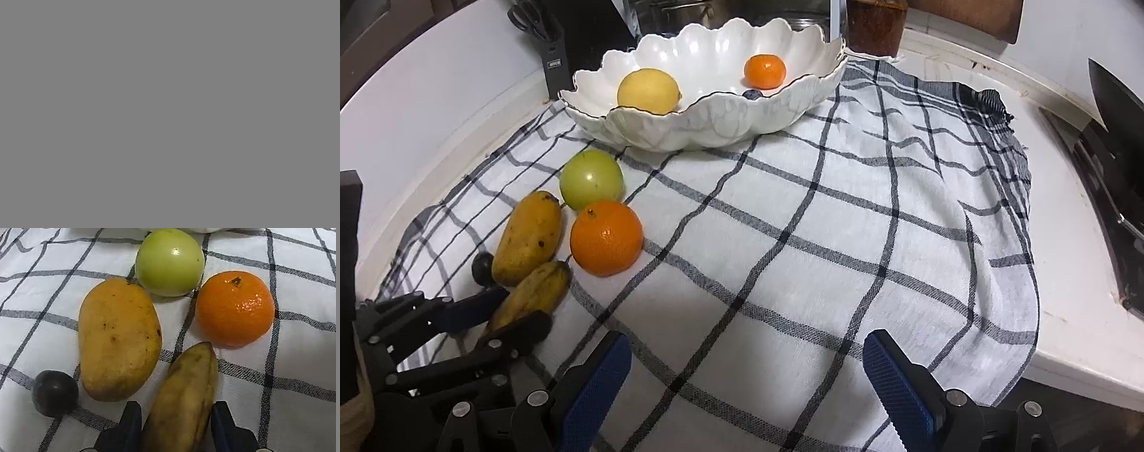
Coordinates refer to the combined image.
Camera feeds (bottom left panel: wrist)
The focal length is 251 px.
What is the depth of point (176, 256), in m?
0.152
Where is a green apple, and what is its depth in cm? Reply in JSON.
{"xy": [169, 262], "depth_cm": 15.1}
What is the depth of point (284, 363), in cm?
14.5
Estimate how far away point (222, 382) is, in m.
0.141
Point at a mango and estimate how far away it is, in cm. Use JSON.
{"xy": [118, 337], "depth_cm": 12.7}
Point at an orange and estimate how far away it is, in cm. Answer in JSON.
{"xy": [234, 308], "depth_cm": 13.2}
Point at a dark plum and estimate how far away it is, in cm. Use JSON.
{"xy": [55, 394], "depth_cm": 12.7}
